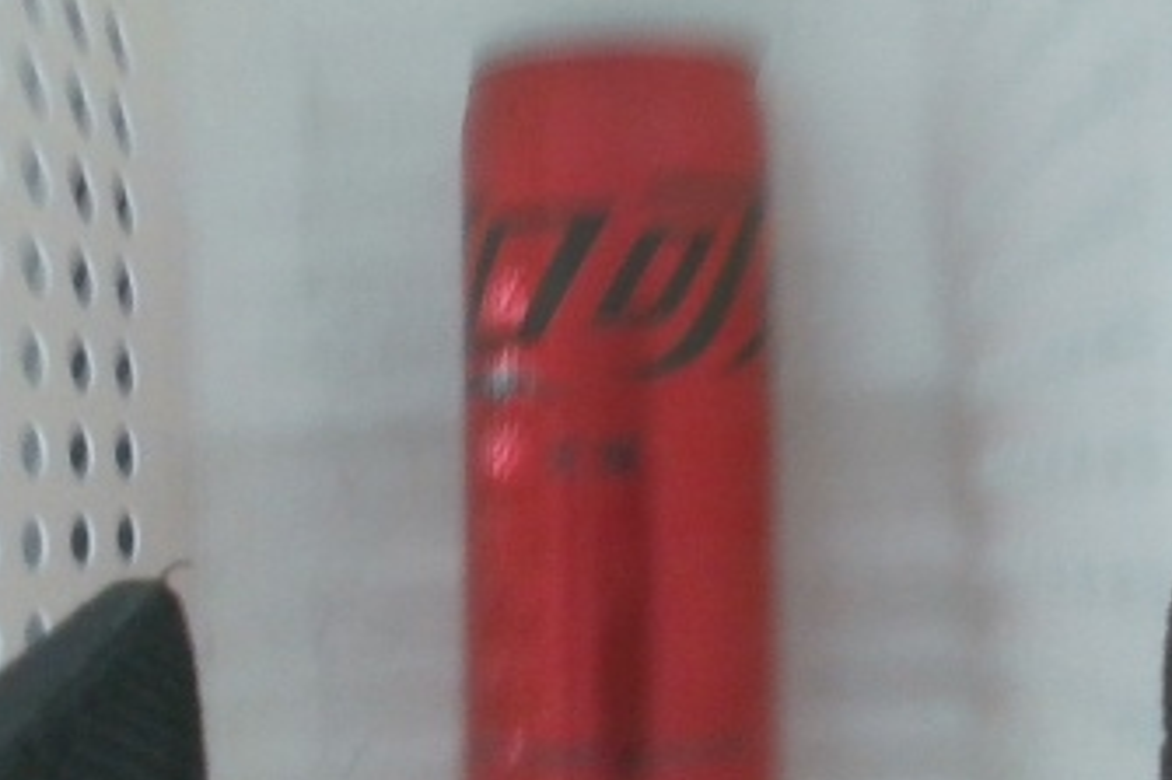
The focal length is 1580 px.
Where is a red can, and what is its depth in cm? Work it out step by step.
Pixel: (617, 239)
Edge pixels: (467, 472), (771, 472)
Apparent size = 771 - 467 = 304 px
True size ≈ 4.8 cm
Depth = focal length · true size / apparent size = 1580 · 4.8 / 304 = 24.9 cm
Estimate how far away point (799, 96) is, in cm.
30.5
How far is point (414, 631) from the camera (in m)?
0.298
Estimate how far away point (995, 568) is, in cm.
29.9
